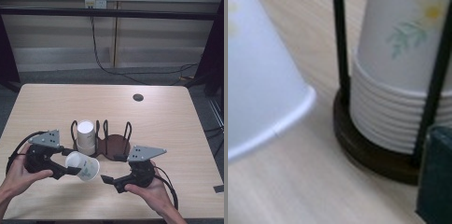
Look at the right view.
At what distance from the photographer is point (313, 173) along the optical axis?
0.251m

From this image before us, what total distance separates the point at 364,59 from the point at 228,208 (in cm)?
11.3

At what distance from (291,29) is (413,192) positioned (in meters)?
0.194

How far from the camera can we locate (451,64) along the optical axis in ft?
0.694

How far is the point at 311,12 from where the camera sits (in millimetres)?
393

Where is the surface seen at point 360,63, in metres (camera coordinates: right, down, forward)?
(0.010, -0.027, 0.235)

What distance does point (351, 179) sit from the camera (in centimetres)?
24.9

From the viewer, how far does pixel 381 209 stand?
0.235 metres

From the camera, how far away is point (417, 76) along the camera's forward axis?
0.215m

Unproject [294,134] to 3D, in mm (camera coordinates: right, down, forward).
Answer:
(-31, 15, 275)

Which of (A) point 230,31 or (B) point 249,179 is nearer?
(A) point 230,31

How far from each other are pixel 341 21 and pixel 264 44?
0.107m

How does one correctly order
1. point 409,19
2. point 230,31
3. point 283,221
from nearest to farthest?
point 230,31, point 409,19, point 283,221

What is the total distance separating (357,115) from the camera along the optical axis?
258mm

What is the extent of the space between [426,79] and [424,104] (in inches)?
0.47

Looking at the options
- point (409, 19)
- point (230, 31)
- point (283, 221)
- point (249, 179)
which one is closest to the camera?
point (230, 31)

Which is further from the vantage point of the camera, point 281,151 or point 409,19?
point 281,151

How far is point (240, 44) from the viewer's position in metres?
0.132

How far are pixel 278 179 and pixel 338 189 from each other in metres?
0.036

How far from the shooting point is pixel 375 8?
21.1 centimetres

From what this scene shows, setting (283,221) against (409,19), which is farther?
(283,221)

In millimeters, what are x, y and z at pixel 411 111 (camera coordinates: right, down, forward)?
(35, 0, 227)

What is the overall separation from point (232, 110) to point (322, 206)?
0.120 metres
